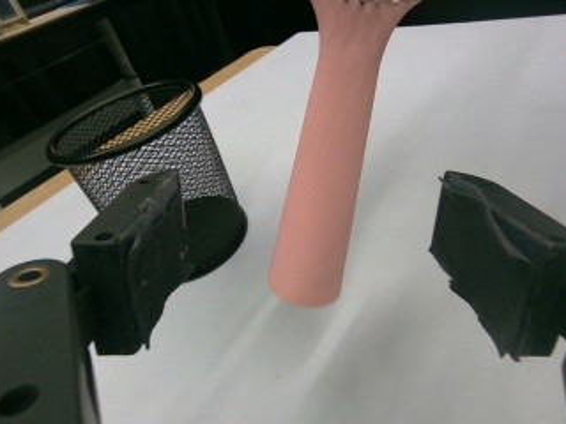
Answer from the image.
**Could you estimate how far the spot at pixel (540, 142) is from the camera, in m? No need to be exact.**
Approx. 0.26 meters.

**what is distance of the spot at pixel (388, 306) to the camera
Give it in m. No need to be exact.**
Approx. 0.19 meters.

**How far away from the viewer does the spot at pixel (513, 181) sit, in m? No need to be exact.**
Approx. 0.24 meters.

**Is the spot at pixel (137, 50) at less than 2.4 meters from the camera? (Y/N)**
Y.

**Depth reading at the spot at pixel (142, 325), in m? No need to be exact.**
Approx. 0.08 meters.

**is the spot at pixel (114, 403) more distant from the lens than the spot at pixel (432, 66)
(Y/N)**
N.

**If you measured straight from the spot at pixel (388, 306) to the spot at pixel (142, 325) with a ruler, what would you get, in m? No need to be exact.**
Approx. 0.14 meters.

